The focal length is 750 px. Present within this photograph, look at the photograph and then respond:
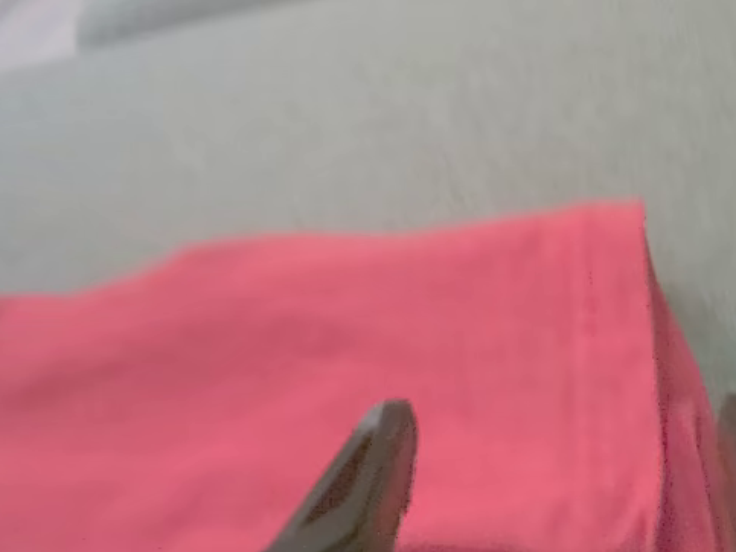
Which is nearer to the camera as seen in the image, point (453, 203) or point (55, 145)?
point (453, 203)

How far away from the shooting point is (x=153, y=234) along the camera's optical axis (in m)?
0.30

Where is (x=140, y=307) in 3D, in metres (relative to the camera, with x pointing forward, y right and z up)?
(0.207, -0.055, -0.009)

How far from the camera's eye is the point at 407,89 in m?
0.32

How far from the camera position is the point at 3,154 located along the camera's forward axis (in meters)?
0.41

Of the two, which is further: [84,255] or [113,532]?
[84,255]

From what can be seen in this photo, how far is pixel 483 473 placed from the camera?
0.479 feet

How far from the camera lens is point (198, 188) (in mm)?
313

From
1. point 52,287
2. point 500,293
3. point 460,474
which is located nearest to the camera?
point 460,474

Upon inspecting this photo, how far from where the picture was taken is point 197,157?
1.091 feet

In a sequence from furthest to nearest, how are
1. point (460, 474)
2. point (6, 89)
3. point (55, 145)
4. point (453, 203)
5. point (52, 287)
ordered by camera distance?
point (6, 89), point (55, 145), point (52, 287), point (453, 203), point (460, 474)

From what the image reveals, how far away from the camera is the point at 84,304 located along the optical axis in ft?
0.73

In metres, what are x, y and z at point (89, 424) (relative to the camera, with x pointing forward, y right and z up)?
(0.204, -0.067, -0.038)

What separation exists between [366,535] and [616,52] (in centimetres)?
24.7

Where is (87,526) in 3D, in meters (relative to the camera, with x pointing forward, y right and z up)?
(0.184, -0.063, -0.058)

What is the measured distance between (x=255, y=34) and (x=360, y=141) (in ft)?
0.49

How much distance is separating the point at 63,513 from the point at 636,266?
14.4 cm

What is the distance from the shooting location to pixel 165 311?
0.20m

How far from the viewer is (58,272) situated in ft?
1.00

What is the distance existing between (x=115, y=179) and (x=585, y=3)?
8.21 inches

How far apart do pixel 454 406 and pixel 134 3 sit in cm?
60.9

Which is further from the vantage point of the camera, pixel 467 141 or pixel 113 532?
pixel 467 141

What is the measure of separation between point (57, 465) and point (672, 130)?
0.20m
